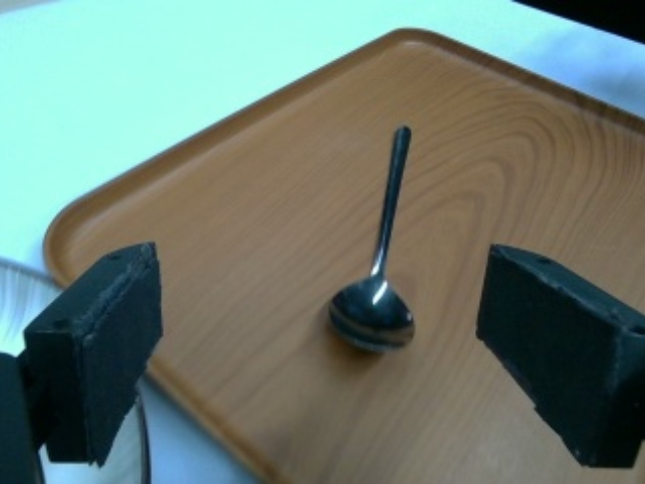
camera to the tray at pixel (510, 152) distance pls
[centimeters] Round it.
I'd estimate 32 cm.
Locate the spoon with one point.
(379, 291)
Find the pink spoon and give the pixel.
This image doesn't seem to have a pink spoon in it.
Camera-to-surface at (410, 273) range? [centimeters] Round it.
I'd say 23 cm.
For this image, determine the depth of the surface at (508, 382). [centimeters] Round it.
I'd say 19 cm.
